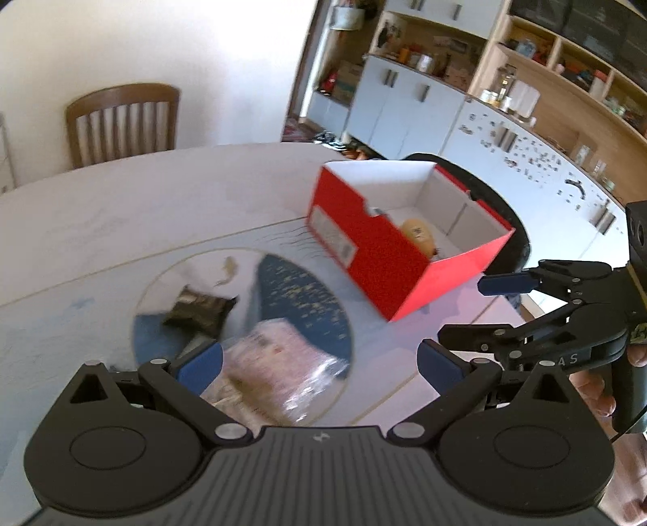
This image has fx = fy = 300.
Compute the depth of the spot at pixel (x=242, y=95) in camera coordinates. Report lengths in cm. about 114.9 centimetres
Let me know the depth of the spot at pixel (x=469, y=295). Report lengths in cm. about 46.4 centimetres
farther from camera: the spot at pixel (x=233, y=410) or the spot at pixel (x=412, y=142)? the spot at pixel (x=412, y=142)
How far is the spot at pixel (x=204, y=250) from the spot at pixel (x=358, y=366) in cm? about 24.5 centimetres
